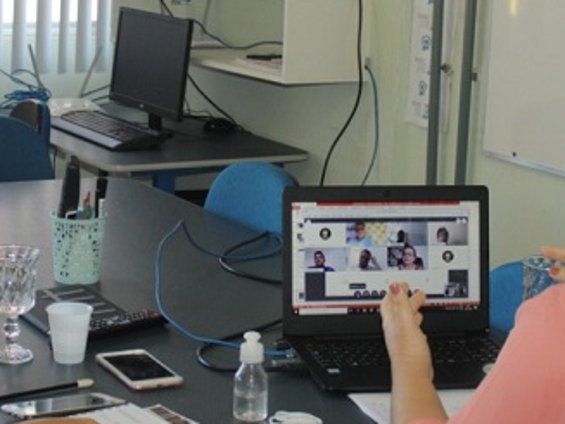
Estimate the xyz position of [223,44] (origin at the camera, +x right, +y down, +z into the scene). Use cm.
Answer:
(-21, -61, 499)

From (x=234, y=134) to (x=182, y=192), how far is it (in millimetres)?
282

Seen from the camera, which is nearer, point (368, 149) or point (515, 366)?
point (515, 366)

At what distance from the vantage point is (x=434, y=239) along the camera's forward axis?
2393 mm

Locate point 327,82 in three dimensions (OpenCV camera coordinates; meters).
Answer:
(0.14, -0.40, 4.28)

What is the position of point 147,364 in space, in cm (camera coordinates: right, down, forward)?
(-22, 24, 222)

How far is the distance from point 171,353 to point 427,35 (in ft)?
6.37

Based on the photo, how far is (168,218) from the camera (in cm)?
326

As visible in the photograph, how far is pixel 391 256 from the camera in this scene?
93.5 inches

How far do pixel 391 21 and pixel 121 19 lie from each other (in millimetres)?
1146

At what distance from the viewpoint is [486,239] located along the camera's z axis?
2.42 metres

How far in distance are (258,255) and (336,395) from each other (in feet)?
2.79

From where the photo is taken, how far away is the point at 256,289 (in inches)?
108

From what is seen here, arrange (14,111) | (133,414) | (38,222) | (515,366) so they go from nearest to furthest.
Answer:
(515,366) < (133,414) < (38,222) < (14,111)

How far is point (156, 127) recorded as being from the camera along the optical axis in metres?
4.63

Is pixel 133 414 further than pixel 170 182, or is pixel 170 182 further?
pixel 170 182

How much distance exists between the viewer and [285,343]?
7.69ft

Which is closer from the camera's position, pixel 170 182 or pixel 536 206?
pixel 536 206

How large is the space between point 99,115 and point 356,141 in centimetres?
93

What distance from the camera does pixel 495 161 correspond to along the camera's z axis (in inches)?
150

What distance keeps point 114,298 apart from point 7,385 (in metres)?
0.49

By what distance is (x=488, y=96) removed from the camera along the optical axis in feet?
12.5

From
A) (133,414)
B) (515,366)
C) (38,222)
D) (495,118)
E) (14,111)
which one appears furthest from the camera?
(14,111)
